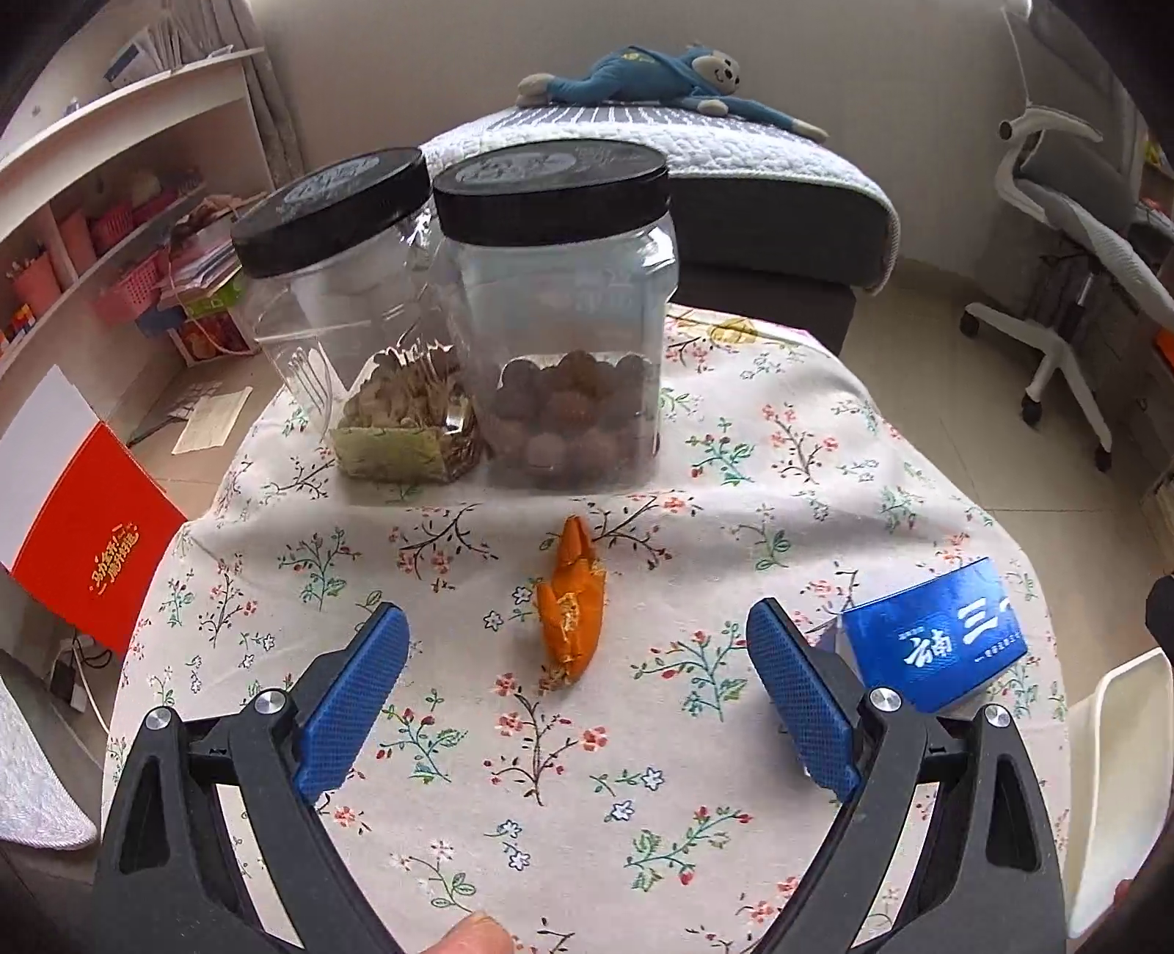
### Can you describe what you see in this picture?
Between my two blue-padded gripper fingers, a piece of orange peel lies on a cloth with two black-lidded clear jars and a blue box, in a room with shelves, a bed and an office chair.

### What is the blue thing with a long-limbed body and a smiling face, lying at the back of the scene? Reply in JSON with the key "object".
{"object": "stuffed toy"}

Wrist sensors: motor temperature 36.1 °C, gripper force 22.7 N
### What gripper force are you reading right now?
22.7 N

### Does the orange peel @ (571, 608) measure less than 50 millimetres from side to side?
yes

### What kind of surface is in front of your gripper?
A table covered with a floral cloth

